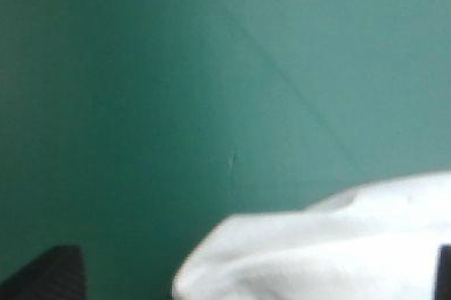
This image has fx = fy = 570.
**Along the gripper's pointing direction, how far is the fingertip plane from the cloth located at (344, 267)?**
0.077 m.

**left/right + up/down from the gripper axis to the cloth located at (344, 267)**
0.031 m to the right; 0.047 m down.

